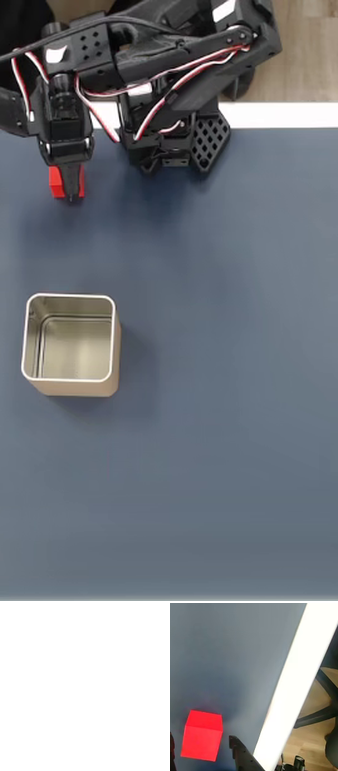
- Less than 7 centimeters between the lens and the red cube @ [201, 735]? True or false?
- False
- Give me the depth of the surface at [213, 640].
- 15.4 centimeters
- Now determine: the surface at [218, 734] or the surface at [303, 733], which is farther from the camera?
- The surface at [303, 733]
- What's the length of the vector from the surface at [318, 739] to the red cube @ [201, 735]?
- 86.0 centimeters
